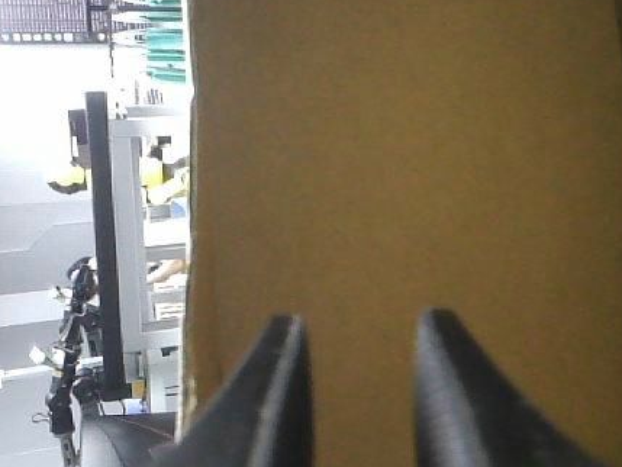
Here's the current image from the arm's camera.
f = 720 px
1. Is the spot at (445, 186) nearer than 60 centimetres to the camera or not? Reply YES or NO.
YES
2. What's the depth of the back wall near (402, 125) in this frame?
24.1 centimetres
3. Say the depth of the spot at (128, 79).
359.2 centimetres
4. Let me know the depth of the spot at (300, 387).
10.3 centimetres
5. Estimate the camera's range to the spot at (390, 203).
23.9 centimetres
